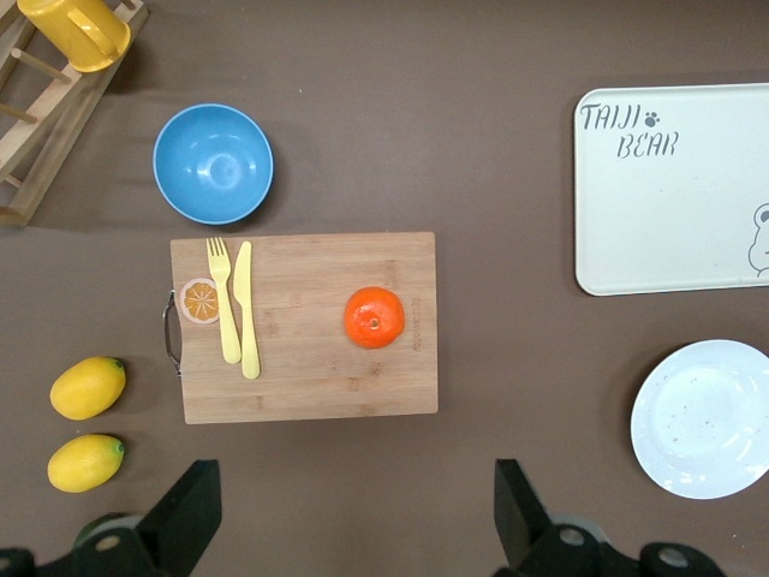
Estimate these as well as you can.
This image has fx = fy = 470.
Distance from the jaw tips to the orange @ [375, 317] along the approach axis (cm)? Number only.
37.8
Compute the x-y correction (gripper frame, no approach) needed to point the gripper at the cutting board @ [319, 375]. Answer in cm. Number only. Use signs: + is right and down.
-8.0, 8.1
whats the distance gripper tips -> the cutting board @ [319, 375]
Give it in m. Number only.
0.445
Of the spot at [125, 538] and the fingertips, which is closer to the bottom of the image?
the spot at [125, 538]
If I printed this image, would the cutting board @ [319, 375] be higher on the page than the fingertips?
yes
